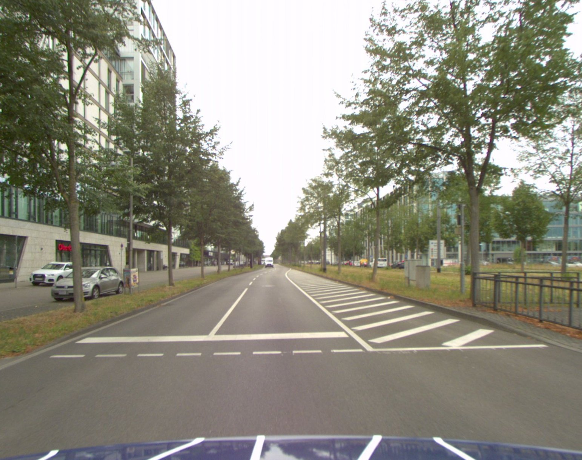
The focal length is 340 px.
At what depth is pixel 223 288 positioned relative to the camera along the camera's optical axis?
69.6ft

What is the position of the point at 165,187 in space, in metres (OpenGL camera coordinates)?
(-6.83, 2.24, -18.21)

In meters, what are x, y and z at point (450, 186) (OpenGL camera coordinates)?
(4.90, 1.31, -11.48)

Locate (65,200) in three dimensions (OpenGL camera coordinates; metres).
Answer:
(-6.65, 0.84, -9.69)

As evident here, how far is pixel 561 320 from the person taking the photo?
8.29 meters

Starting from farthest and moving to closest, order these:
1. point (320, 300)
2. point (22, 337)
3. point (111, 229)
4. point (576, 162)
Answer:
1. point (111, 229)
2. point (576, 162)
3. point (320, 300)
4. point (22, 337)

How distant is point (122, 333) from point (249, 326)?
3.15 m

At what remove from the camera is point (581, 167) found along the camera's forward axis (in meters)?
21.0

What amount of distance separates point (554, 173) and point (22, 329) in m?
26.4

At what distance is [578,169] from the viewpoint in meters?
18.6

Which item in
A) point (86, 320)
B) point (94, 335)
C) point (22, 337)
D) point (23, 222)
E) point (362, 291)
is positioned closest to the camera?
point (22, 337)

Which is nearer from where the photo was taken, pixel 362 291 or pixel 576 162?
pixel 362 291

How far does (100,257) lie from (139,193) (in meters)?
27.3

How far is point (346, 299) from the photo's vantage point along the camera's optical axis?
44.2 ft

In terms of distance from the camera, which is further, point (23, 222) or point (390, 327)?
point (23, 222)

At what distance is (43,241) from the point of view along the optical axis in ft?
88.3

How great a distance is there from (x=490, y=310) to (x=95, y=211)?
12974mm

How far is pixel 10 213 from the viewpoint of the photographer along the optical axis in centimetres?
2376

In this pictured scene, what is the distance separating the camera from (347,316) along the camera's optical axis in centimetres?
968

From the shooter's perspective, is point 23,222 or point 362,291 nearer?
point 362,291

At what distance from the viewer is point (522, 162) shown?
2267cm

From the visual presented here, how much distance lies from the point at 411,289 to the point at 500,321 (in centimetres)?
693

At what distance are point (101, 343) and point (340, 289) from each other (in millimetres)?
12500
